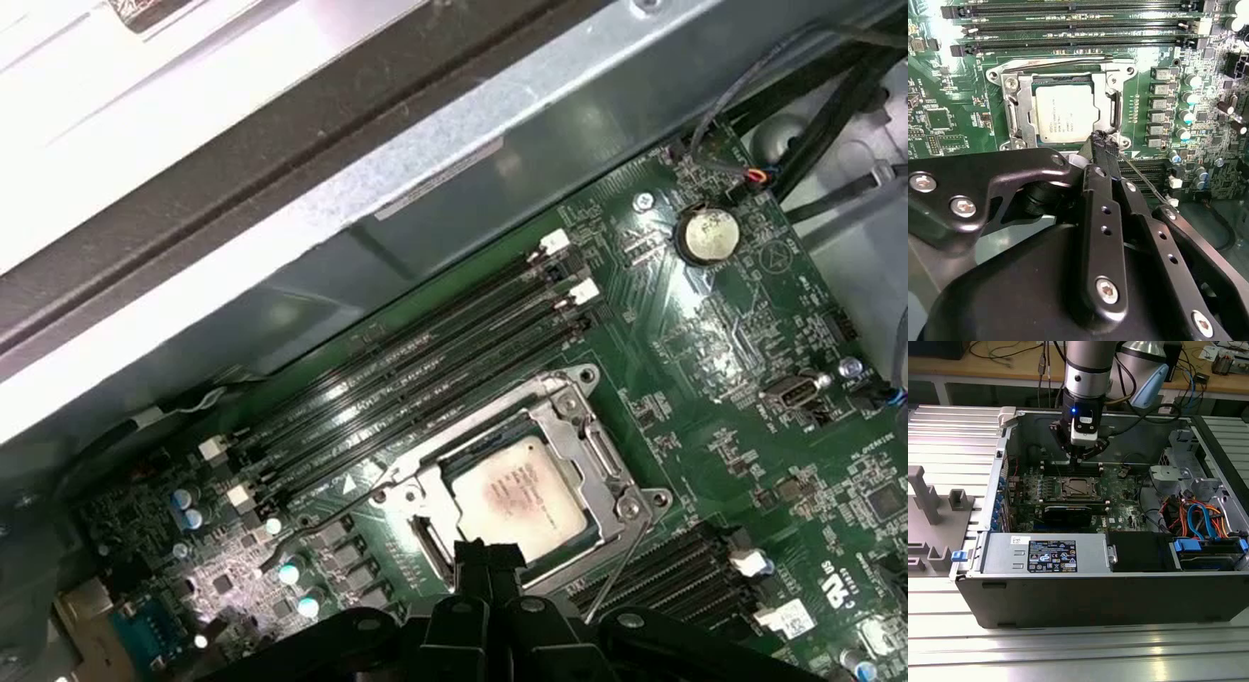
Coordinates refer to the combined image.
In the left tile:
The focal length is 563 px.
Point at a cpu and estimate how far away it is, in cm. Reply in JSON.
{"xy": [519, 497], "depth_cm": 21.1}
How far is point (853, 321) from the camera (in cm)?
22.4
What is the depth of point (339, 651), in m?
0.096
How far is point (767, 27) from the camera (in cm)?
14.9
